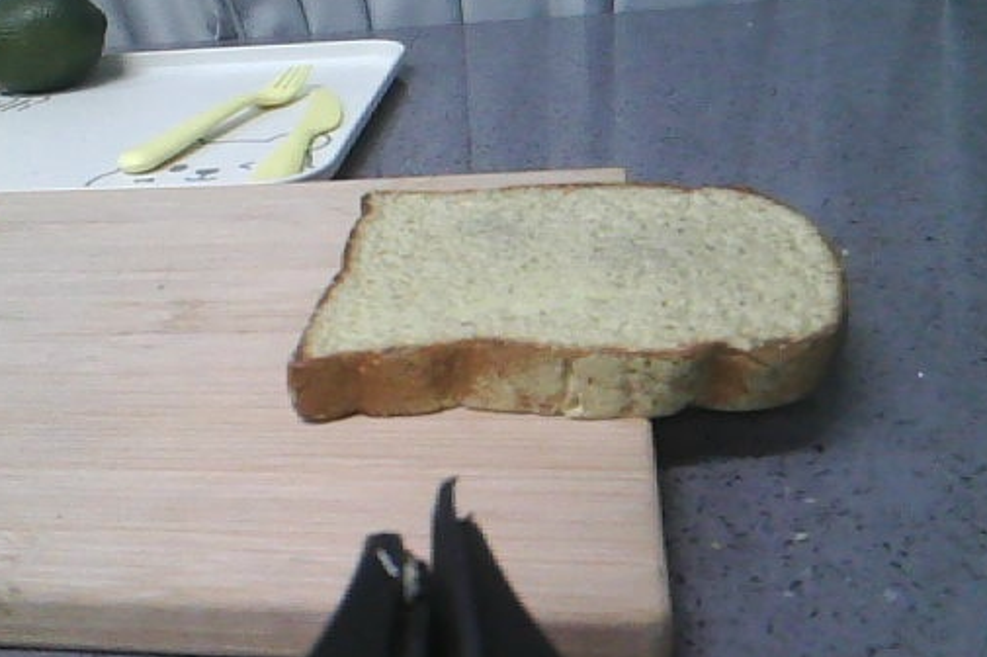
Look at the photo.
The side-to-side move that centers the gripper on the yellow fork at (215,116) is 11.0 cm to the left.
The side-to-side move that centers the gripper on the cutting board at (85,442) is 8.8 cm to the left.
The side-to-side move that centers the gripper on the bread at (571,294) is 3.9 cm to the right.
To be level with the yellow fork at (215,116), the gripper must still advance 42.9 cm.
Along the camera's viewing axis, the cutting board at (85,442) is 25.1 cm out.
The end-effector-frame vertical offset from the gripper line to the yellow fork at (215,116) comes out to 0.1 cm up.
